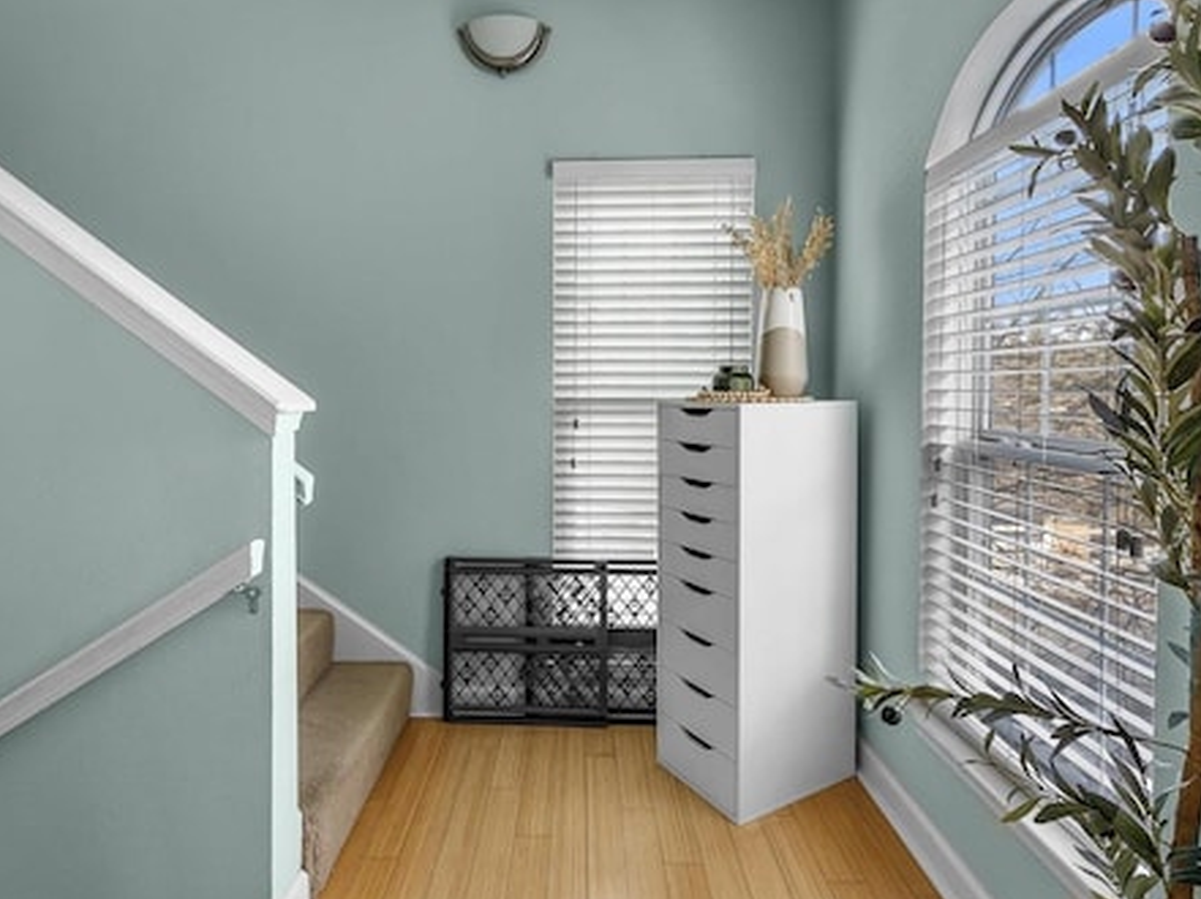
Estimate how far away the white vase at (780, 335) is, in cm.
305.7
